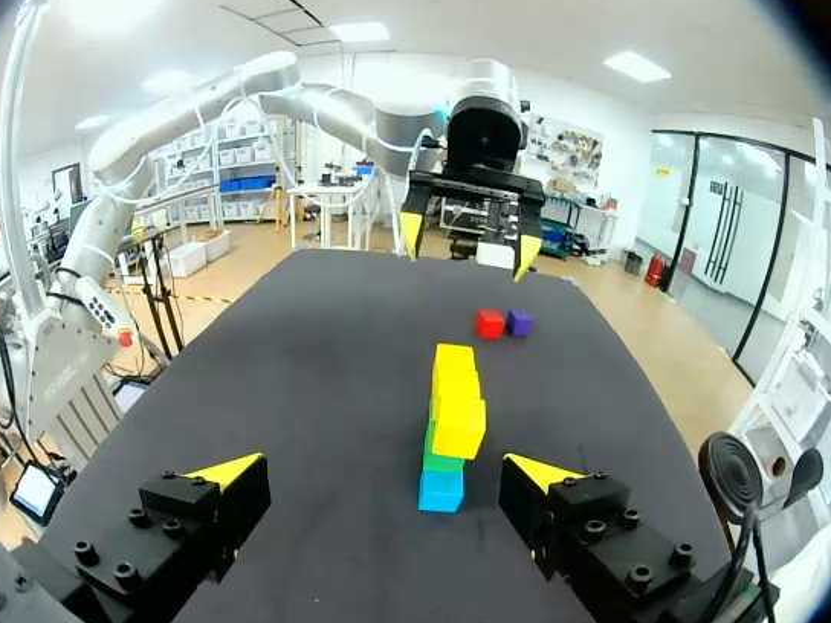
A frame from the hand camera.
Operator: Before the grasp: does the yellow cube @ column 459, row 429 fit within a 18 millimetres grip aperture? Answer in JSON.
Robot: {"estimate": false}
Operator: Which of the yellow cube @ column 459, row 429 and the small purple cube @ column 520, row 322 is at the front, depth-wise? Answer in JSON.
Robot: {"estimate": "yellow cube"}
